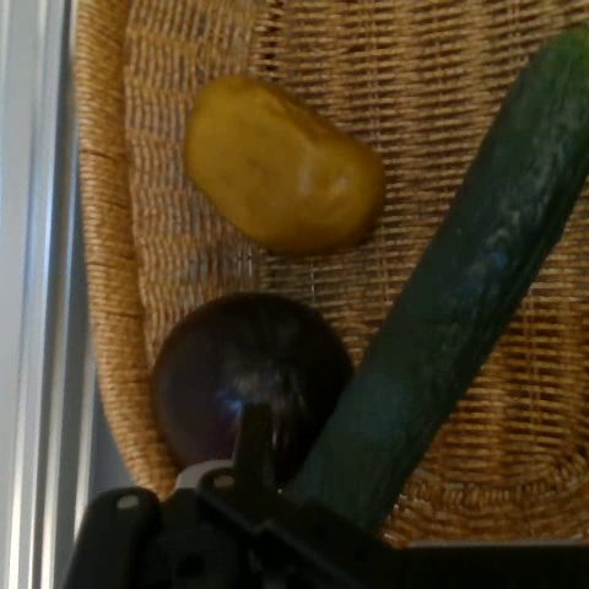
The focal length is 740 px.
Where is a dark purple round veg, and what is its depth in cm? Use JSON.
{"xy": [252, 382], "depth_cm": 27.1}
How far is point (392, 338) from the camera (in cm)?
25.6
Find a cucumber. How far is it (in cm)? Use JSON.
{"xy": [479, 282], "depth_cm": 25.0}
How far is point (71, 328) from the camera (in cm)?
43.3
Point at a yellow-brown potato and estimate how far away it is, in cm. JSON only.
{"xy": [284, 178], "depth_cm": 29.3}
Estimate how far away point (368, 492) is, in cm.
24.8
